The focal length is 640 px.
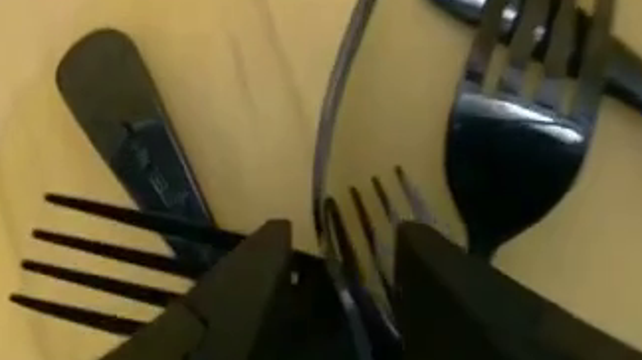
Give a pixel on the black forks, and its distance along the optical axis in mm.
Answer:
[514,78], 119 mm

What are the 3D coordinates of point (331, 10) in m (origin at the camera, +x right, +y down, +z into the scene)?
(0.002, -0.035, 0.131)

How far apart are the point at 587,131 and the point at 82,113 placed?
101 mm

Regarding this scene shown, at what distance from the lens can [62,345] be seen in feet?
0.449

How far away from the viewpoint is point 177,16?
0.436ft

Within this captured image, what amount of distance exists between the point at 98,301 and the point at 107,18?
6.1 centimetres

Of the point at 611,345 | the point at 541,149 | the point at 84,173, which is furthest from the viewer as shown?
the point at 84,173

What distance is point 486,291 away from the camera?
8.0cm

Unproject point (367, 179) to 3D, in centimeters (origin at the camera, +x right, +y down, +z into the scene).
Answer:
(0.9, 0.0, 12.9)

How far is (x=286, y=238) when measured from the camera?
9.8cm

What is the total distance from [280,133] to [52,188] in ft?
0.172

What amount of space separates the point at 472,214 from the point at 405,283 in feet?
0.091

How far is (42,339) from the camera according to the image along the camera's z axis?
0.137m

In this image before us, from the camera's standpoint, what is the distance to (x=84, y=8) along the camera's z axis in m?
0.136

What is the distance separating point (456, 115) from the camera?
4.72 inches

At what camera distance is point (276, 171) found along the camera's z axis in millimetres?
132

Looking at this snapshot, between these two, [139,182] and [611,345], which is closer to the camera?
[611,345]
